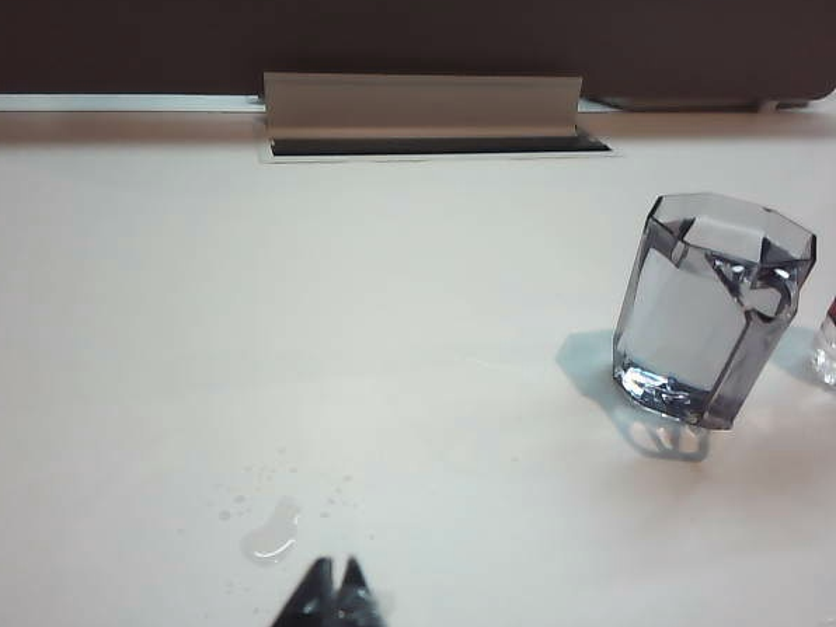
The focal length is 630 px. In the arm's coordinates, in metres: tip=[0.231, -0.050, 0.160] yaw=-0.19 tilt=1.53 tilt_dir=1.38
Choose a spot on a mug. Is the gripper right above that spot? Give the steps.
Mug: pixel (707, 309)
Where the gripper would land: below the image
Offset right in the image ~ 0.153 m
Offset up in the image ~ 0.200 m
Image right, in the arm's axes = (cos(yaw), sin(yaw)) = (cos(-0.19), sin(-0.19)) = (0.982, -0.189)
Image up, in the arm's axes = (-sin(yaw), cos(yaw)) = (0.189, 0.982)
Move = offset right * image right + offset up * image up = 0.153 * (0.982, -0.189) + 0.200 * (0.189, 0.982) = (0.188, 0.167) m
New position = tip + move = (0.231, -0.050) + (0.188, 0.167) = (0.419, 0.117) m
Distance to move = sqrt(0.188**2 + 0.167**2) = 0.251 m
Lined up (within 0.02 m)? 0.251 >= 0.02, so no
